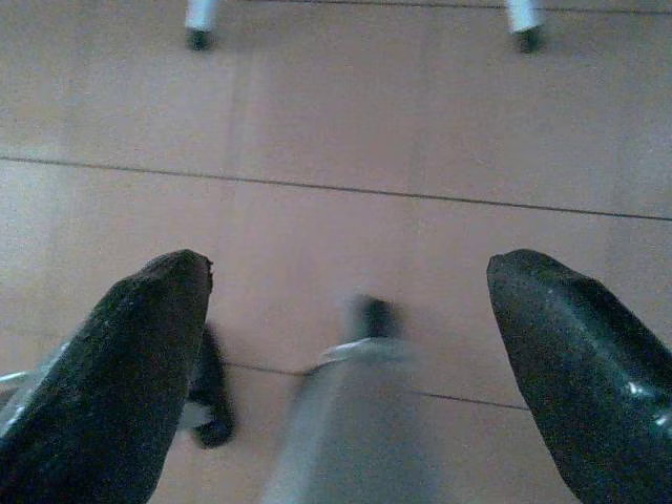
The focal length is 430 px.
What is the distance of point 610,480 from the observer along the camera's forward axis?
6.3 centimetres

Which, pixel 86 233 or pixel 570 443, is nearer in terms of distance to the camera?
pixel 570 443

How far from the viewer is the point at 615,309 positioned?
0.220 ft

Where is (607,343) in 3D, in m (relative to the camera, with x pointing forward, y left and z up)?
(0.062, -0.040, -0.014)

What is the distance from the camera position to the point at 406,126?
25.77 inches

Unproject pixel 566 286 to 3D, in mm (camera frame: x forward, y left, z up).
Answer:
(72, -39, -7)

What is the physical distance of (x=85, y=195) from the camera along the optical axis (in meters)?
0.73

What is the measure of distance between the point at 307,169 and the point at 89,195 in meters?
0.38

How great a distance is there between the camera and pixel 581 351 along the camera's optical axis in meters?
0.07

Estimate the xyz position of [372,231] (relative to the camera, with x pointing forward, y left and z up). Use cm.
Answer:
(65.6, -5.7, 2.1)

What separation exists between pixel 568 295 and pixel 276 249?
2.038 feet

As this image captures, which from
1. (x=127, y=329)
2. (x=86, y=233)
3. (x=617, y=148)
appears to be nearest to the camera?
(x=127, y=329)

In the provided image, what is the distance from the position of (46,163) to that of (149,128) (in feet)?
0.67

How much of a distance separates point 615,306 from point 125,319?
0.256 feet

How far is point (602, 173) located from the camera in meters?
0.62

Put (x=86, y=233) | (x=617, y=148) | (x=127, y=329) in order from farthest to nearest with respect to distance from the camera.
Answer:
(x=86, y=233) → (x=617, y=148) → (x=127, y=329)

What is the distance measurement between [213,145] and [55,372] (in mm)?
687

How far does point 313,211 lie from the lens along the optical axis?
0.67 metres

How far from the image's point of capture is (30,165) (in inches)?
29.82

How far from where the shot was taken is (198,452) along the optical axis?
2.284 ft

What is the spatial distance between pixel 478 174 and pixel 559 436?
606 millimetres

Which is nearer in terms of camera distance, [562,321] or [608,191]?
[562,321]

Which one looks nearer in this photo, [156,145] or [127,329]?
[127,329]
